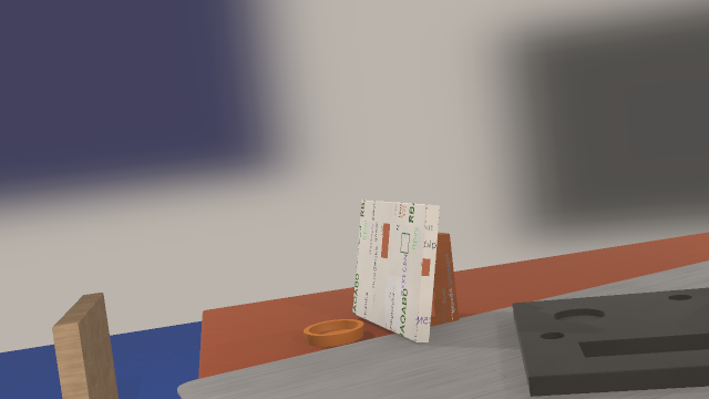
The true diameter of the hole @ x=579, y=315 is 0.038 m.
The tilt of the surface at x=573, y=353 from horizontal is 1°.
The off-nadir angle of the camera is 86°.
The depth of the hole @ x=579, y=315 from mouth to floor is 0.005 m.
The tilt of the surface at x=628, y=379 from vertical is 0°.
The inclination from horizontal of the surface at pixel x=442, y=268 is 90°.
